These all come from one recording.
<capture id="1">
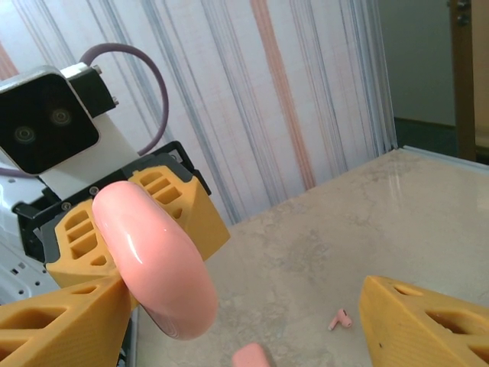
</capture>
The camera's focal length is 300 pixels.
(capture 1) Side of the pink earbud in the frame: right.
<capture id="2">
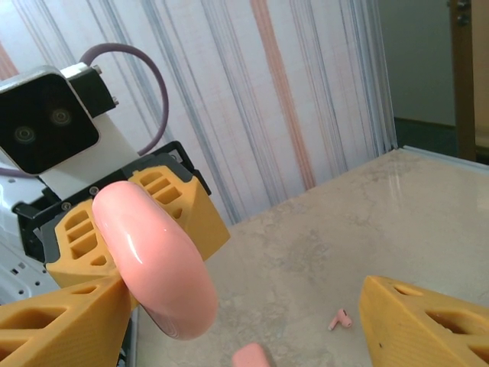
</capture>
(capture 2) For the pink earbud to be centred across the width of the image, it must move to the left.
